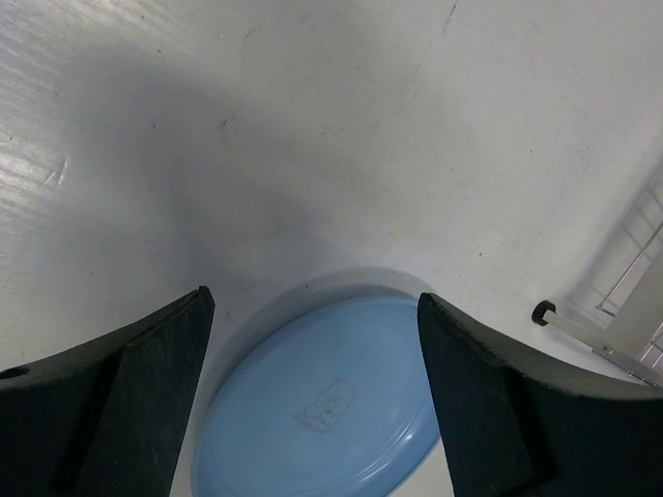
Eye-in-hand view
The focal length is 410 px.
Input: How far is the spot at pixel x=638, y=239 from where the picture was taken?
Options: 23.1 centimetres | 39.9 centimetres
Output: 39.9 centimetres
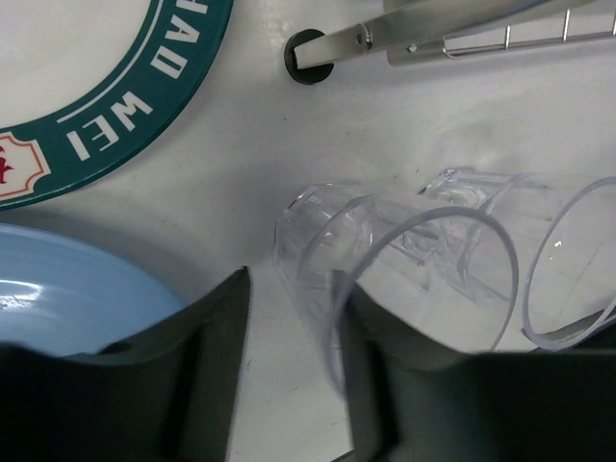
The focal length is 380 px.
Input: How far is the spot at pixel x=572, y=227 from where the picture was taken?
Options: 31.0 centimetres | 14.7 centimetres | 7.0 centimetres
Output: 31.0 centimetres
